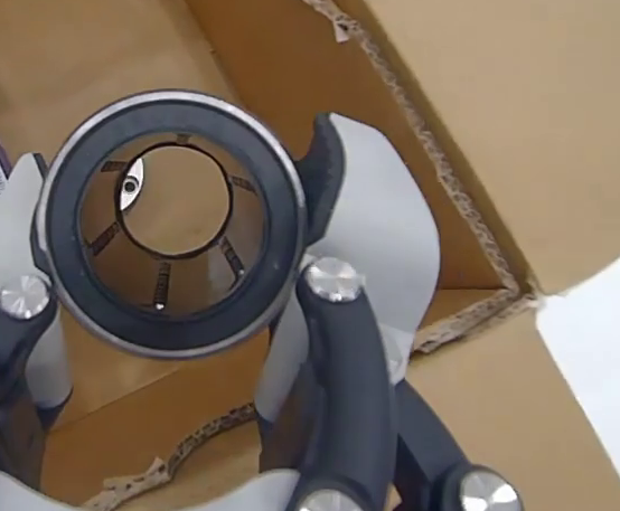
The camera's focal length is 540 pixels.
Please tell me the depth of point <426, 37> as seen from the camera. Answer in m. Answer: Roughly 0.205 metres.
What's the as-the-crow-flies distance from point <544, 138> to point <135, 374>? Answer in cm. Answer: Roughly 24.3 centimetres.
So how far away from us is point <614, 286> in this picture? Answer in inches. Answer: Roughly 16.5 inches.
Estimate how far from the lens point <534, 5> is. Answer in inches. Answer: Roughly 8.5 inches.
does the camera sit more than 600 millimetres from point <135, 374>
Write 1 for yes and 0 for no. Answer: 0
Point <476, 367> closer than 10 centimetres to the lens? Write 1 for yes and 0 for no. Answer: 0
